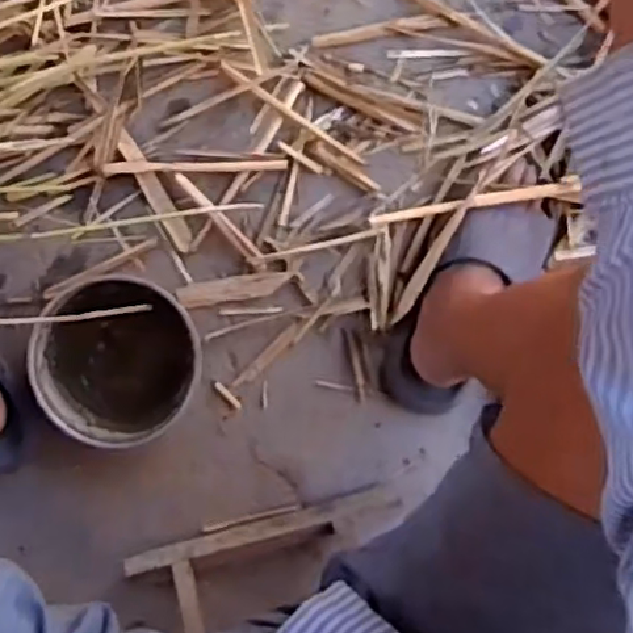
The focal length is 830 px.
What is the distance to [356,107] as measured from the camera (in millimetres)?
825

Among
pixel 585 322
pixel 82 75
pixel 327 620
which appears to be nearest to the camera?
pixel 585 322

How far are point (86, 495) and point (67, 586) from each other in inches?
4.12

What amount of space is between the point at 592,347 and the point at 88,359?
56.2cm

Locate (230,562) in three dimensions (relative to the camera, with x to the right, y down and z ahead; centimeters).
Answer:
(-9.3, 25.6, 87.8)

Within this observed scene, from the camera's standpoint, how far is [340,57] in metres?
0.834

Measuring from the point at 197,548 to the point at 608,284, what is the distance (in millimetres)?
596

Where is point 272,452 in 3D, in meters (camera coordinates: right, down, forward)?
(-0.048, 0.139, 0.867)

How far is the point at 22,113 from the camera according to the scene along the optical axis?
0.786 m

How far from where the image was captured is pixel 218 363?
0.847m

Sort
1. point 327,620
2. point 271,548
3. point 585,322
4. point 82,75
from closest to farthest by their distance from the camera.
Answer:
1. point 585,322
2. point 327,620
3. point 82,75
4. point 271,548

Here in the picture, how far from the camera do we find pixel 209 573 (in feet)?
2.874

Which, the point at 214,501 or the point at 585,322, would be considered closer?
the point at 585,322

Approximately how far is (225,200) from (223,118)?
0.083 meters

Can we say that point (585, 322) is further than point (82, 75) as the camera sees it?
No

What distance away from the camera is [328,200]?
841 millimetres

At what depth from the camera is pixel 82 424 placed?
0.786m

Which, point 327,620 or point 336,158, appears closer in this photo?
point 327,620

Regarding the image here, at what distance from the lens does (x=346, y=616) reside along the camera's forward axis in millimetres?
479

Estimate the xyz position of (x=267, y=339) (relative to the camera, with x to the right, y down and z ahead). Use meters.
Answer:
(-0.053, 0.023, 0.853)

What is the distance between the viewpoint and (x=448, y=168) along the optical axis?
84.9 cm

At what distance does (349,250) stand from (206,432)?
23.9 centimetres

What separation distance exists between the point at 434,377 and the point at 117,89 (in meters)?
0.416
